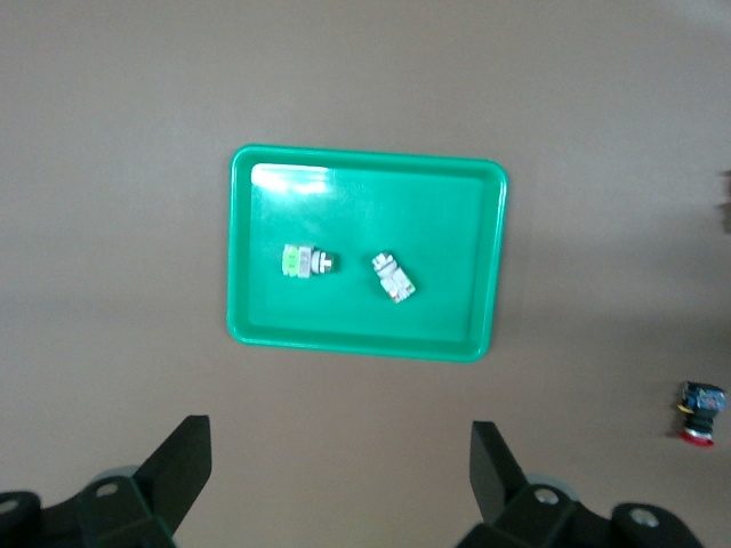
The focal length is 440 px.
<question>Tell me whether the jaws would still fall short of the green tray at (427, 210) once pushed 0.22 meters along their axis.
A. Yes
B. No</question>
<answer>A</answer>
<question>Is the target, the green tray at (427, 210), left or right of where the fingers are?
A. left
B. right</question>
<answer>B</answer>
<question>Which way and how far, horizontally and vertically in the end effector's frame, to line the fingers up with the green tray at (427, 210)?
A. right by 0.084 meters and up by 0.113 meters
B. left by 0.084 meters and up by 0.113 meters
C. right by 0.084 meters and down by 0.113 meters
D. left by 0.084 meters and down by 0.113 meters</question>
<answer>A</answer>
